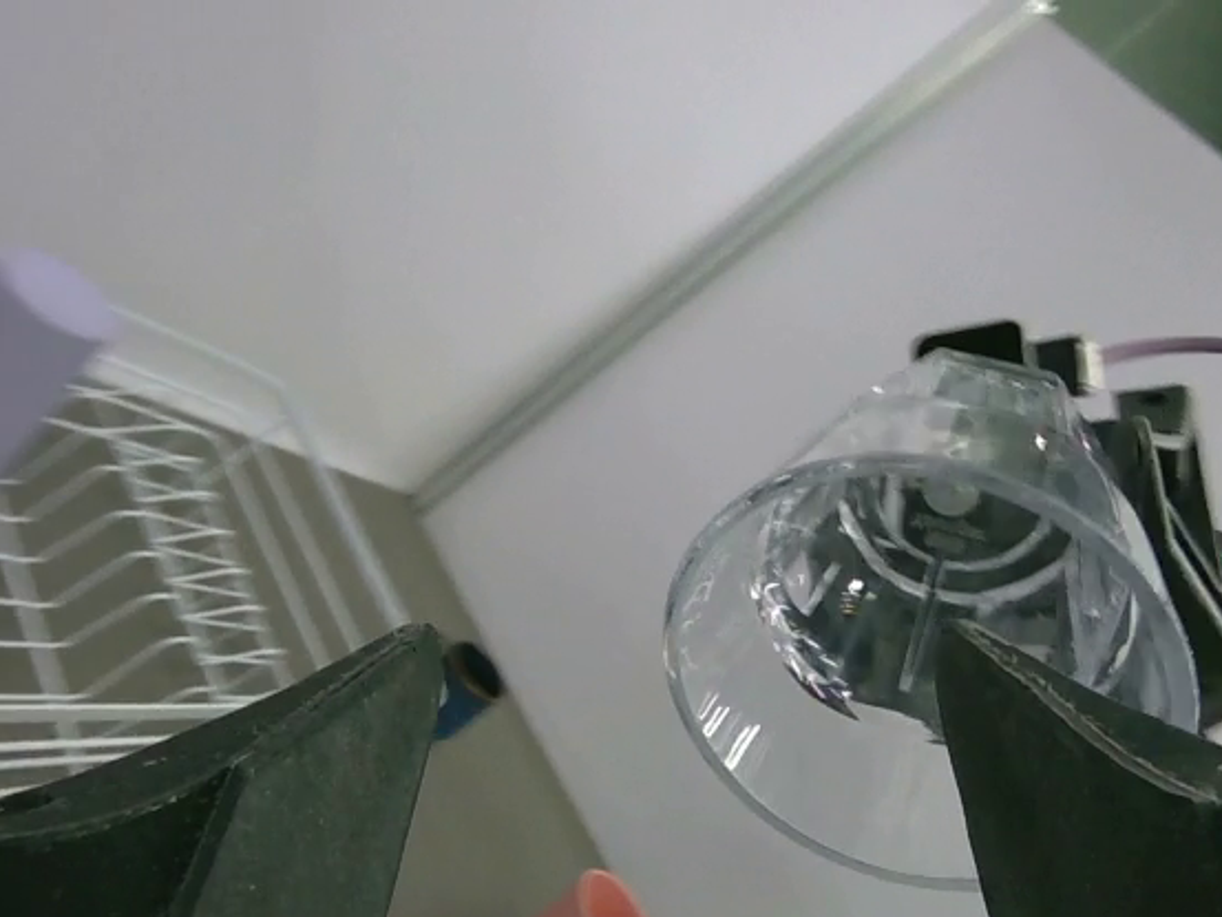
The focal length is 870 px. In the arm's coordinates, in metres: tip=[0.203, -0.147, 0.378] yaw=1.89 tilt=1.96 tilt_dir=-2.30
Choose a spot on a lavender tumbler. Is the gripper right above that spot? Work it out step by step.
Lavender tumbler: pixel (36, 319)
Spot straight below the gripper: below the image
Gap right in the image ≈ -0.255 m
Gap up in the image ≈ 0.286 m
Image right, in the arm's axes = (cos(yaw), sin(yaw)) = (cos(1.89), sin(1.89)) = (-0.314, 0.949)
Image up, in the arm's axes = (-sin(yaw), cos(yaw)) = (-0.949, -0.314)
Move = gap right × image right + gap up × image up = -0.255 × (-0.314, 0.949) + 0.286 × (-0.949, -0.314) = (-0.191, -0.332) m
Target = tip + move = (0.203, -0.147) + (-0.191, -0.332) = (0.012, -0.479) m
Length of the move = √((-0.191)² + (-0.332)²) = 0.383 m
Lined up (within 0.02 m)? 0.383 ≥ 0.02, so no
